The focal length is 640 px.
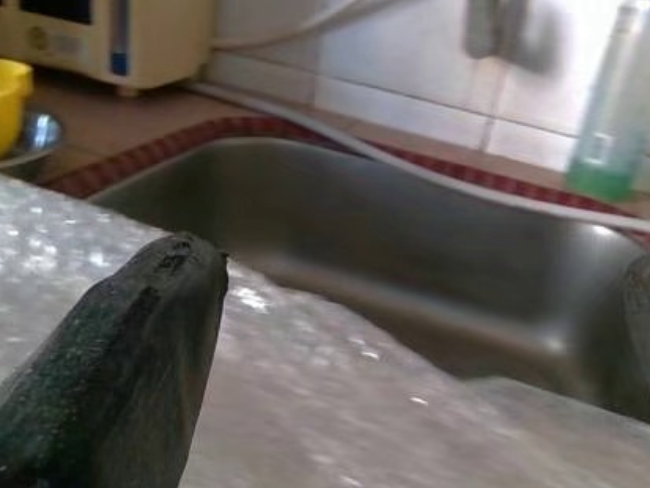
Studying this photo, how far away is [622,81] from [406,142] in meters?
0.204

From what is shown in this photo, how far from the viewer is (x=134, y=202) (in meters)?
0.473

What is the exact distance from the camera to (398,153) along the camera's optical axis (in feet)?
1.932

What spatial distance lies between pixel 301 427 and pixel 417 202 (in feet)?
1.299

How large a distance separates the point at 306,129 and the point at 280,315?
1.278ft

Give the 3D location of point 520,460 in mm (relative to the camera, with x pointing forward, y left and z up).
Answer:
(198, -62, -69)

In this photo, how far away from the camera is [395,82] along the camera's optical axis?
639 mm

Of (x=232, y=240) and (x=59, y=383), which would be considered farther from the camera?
(x=232, y=240)

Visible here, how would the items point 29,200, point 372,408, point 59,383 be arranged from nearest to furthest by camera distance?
point 59,383, point 372,408, point 29,200

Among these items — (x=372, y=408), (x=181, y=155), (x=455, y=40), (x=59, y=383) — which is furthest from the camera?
(x=455, y=40)

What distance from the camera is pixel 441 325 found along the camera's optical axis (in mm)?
599

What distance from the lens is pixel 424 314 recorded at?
0.605m

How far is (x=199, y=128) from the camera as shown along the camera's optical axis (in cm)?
55.9

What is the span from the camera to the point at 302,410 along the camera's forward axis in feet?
0.676

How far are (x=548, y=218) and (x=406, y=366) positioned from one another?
0.358m

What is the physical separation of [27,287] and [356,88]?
467mm

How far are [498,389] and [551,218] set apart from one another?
13.42 inches

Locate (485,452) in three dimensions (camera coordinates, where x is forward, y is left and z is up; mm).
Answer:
(198, -51, -66)

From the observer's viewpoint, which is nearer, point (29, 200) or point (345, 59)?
point (29, 200)

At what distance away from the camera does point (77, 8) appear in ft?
1.746

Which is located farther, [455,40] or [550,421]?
[455,40]

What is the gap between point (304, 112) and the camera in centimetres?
65.2

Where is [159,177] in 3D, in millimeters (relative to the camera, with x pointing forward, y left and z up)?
(500, 129, 53)
